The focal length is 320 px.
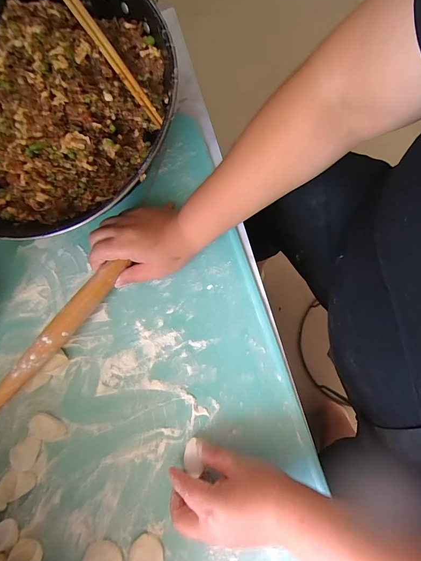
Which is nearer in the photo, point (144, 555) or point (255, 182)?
point (255, 182)

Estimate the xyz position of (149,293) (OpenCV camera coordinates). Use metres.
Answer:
(-0.067, 0.015, 0.404)

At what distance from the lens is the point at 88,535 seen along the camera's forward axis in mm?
361

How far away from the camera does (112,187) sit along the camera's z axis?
420 millimetres

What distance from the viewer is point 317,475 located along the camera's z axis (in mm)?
319

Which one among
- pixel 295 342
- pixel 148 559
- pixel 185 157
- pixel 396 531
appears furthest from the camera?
pixel 295 342

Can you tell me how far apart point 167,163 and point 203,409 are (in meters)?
0.313

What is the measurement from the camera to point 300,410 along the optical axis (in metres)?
0.340

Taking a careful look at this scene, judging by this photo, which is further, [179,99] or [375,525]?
[179,99]

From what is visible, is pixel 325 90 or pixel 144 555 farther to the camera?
pixel 144 555

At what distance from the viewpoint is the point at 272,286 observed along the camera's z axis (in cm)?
93.7

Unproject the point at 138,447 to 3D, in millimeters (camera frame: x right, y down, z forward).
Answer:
(-72, 183, 369)

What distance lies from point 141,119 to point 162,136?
10.3cm

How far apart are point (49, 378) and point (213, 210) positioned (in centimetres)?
26.9

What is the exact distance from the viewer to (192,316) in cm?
38.8

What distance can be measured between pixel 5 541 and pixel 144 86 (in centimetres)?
51.5

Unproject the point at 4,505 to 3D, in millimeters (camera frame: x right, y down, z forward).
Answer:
(-208, 236, 377)

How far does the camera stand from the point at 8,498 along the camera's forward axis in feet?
1.233

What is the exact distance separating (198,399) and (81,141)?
320mm

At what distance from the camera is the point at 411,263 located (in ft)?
0.618

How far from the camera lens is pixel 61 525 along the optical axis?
1.208 ft

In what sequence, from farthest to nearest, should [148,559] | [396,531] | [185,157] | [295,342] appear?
[295,342] > [185,157] > [148,559] > [396,531]

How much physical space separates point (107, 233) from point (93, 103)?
154 mm
